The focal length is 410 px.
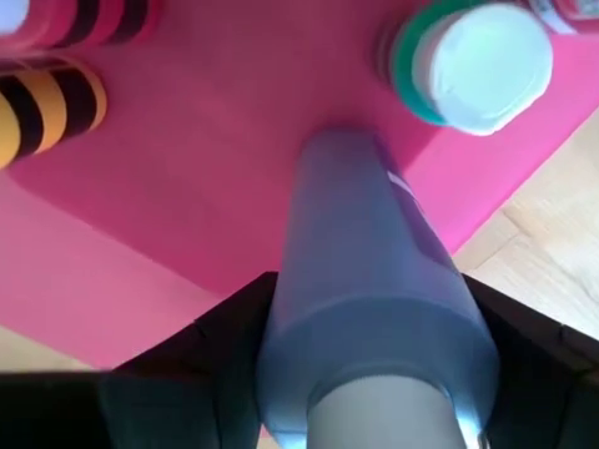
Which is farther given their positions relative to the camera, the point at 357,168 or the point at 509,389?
the point at 357,168

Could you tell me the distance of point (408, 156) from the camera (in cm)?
18.7

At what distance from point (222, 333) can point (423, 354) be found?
0.04 meters

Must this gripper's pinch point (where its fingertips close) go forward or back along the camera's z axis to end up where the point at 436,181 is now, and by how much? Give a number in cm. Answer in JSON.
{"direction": "forward", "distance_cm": 8.4}

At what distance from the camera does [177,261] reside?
0.710 ft

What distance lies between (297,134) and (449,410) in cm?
14.2

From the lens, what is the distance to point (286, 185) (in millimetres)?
195

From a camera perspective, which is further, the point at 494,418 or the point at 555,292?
the point at 555,292

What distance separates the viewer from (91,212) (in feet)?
0.68

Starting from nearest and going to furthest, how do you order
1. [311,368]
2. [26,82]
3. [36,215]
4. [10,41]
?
[311,368] < [10,41] < [26,82] < [36,215]

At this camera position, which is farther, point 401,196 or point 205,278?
point 205,278

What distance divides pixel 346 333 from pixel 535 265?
0.617 ft

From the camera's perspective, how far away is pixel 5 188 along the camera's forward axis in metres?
0.20

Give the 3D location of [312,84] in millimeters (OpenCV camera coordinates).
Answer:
(6, -61, 175)

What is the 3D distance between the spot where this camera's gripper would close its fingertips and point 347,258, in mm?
33

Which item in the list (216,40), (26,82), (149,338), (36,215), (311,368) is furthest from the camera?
(149,338)

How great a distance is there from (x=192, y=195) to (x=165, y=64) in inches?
2.34

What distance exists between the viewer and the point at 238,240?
0.21m

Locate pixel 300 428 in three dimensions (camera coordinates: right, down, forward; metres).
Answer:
(0.000, 0.036, 0.072)

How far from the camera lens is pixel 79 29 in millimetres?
131

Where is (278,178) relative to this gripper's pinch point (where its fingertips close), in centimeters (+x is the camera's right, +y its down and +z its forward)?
(-2.8, -3.9, 8.6)

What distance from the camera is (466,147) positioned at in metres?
0.18

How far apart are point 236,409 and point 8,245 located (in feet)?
0.65

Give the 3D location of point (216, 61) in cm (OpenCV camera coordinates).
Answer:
(-3.5, -6.9, 17.3)

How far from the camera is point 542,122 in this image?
0.18 meters

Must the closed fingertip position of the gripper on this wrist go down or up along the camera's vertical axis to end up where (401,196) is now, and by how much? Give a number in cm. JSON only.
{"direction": "up", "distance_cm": 2.6}

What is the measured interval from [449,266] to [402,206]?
2.6cm
